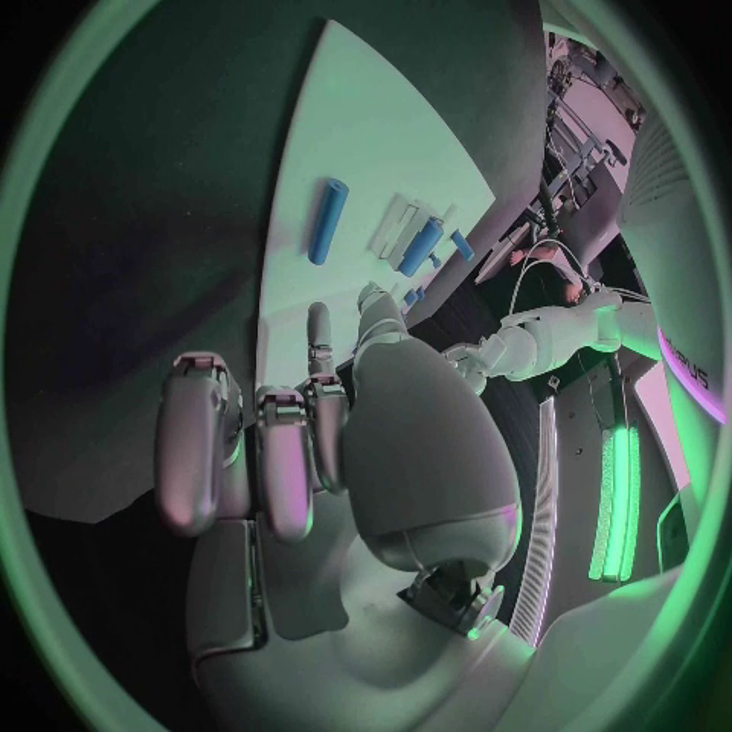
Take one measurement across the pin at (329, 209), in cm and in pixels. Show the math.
Real span ≈ 4.8 cm
Edges: (314, 264), (338, 180)
Span in the image = √((338 - 314)² + (264 - 180)²) = 87 px
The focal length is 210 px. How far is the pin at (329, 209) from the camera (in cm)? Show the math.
Distance = focal length × real span / span in the image = 210 × 4.8 / 87 = 11.6 cm
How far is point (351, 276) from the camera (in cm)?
21.3
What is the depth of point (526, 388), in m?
2.390
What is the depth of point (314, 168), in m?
0.095
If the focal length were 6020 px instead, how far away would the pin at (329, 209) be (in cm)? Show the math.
Distance = focal length × real span / span in the image = 6020 × 4.8 / 87 = 332.1 cm
